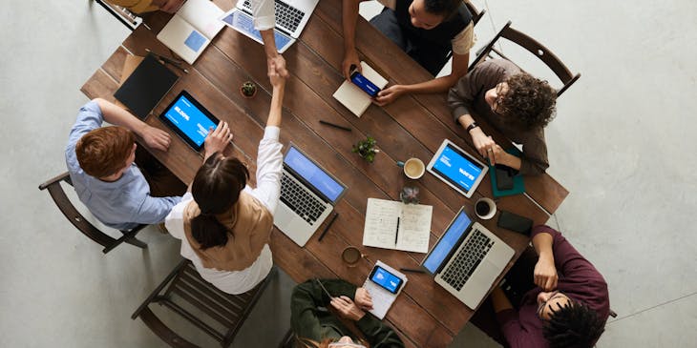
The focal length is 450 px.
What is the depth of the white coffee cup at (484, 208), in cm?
211.7
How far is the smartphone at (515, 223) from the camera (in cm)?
210.5
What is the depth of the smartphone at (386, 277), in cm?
203.9
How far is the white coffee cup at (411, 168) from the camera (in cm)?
211.7
